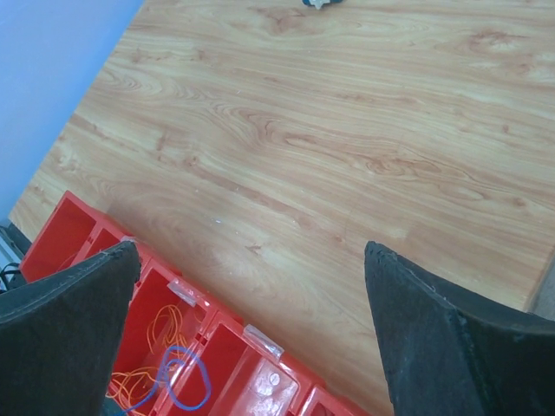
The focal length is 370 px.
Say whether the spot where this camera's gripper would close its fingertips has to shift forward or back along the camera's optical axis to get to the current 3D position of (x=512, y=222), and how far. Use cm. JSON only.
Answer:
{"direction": "forward", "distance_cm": 21.8}

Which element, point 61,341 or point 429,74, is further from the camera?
point 429,74

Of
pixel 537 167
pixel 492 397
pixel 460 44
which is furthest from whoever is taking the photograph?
pixel 460 44

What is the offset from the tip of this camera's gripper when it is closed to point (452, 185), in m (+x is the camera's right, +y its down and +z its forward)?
(0.198, -0.041, 0.254)

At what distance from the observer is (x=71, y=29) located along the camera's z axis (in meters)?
0.77

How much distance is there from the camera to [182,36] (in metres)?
0.72

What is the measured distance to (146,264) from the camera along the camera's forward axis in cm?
44.3

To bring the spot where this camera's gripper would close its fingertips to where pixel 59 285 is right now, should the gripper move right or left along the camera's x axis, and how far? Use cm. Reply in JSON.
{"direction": "left", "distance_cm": 4.5}

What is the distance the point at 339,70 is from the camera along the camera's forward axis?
0.52 meters

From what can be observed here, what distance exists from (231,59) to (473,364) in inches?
25.12

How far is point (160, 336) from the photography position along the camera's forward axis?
488 mm

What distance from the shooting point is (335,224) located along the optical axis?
17.49 inches

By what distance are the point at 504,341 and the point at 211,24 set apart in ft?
2.46

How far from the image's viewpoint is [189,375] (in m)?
0.37

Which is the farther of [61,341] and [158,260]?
[158,260]

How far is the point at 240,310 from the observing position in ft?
1.50

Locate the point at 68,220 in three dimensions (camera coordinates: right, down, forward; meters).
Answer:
(-0.335, 0.020, 0.582)

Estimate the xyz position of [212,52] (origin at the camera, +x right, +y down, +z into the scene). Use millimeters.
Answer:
(-119, -280, 663)

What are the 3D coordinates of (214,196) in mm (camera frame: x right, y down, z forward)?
(-92, -17, 541)

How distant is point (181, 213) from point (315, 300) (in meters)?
0.25

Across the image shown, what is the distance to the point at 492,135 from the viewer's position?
1.321ft

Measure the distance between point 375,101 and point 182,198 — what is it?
0.31m

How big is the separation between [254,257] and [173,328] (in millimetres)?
144

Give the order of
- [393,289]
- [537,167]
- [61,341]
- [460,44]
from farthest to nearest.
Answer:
[460,44] > [537,167] > [393,289] > [61,341]

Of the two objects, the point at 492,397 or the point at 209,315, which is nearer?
the point at 492,397

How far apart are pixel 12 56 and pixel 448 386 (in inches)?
35.85

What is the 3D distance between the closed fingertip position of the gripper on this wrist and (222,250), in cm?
36.1
